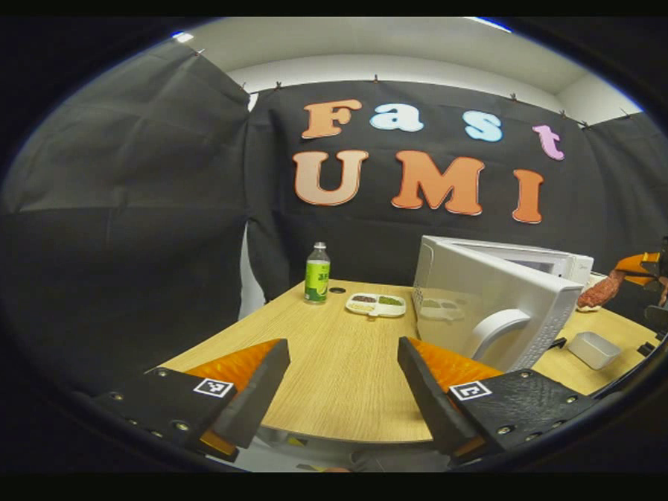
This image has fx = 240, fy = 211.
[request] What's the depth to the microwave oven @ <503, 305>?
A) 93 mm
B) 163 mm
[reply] B
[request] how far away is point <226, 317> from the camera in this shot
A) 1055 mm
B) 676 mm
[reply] A
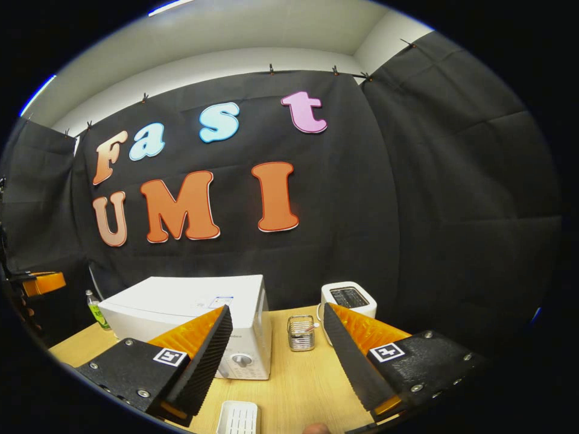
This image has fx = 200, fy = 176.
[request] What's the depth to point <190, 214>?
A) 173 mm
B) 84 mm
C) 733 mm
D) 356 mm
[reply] C
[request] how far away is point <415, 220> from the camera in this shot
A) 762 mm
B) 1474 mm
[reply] A
